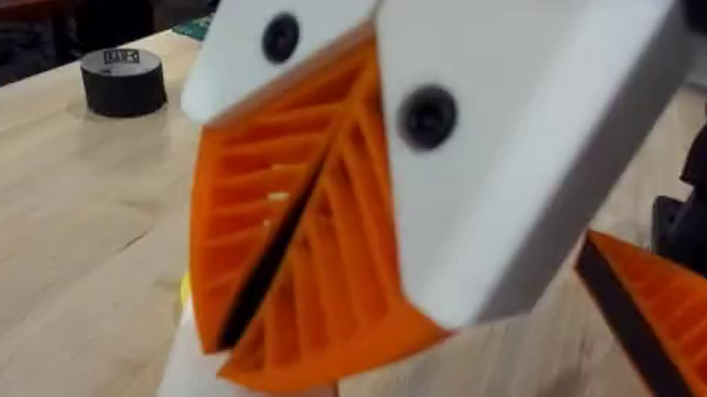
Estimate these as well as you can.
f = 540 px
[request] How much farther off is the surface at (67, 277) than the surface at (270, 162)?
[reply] around 9.1 in
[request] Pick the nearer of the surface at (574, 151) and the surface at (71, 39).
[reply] the surface at (574, 151)
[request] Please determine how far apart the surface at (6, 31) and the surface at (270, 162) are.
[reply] around 137.2 in
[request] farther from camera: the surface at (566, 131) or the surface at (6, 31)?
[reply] the surface at (6, 31)
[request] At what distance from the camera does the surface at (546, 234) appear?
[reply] around 3.8 in
